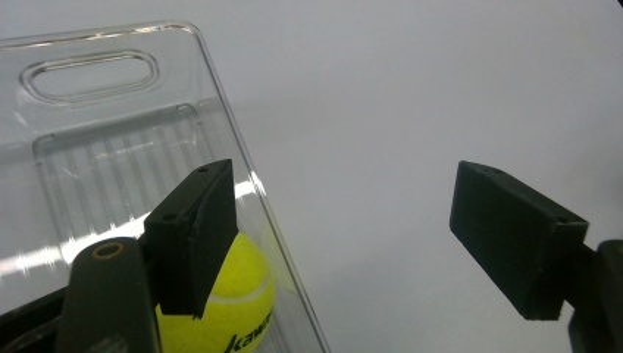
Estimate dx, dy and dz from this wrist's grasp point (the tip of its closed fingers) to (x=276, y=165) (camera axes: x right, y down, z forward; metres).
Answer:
(-0.034, -0.010, 0.112)

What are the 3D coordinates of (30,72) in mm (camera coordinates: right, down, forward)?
(-125, -46, 140)

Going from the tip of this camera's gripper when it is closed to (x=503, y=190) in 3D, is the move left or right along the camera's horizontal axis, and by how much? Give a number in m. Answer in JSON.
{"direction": "right", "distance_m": 0.040}

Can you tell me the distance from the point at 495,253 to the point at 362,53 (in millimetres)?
225

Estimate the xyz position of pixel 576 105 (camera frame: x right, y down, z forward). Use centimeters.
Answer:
(28.2, -7.6, 33.6)

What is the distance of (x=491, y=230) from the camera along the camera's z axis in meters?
0.088

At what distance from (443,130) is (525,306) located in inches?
8.63

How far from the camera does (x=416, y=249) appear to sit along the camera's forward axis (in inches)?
9.24

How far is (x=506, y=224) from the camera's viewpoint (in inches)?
3.23

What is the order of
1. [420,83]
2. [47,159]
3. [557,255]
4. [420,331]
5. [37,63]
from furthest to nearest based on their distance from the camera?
[420,83]
[420,331]
[47,159]
[37,63]
[557,255]

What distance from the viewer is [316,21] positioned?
0.268m

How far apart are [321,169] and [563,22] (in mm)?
360

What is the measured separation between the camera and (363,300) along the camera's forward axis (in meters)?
0.213

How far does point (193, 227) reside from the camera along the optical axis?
0.069 metres

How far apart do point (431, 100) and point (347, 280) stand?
0.172 meters

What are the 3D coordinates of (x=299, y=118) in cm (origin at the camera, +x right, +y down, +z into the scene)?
(-0.9, -4.4, 23.8)

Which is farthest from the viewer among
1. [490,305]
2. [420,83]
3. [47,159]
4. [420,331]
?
[420,83]

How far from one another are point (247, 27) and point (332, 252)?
18.2 centimetres

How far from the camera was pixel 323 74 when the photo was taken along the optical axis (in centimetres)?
25.5

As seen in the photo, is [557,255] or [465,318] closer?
[557,255]

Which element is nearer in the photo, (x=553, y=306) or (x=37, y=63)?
(x=553, y=306)

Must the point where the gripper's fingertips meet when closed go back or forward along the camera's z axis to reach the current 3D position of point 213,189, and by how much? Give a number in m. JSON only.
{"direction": "back", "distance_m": 0.031}

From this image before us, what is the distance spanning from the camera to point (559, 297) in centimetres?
7.4

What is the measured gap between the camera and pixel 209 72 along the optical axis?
0.227 metres

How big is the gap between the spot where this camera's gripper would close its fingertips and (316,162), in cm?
12.1

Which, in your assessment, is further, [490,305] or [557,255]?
[490,305]

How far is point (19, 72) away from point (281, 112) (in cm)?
14.3
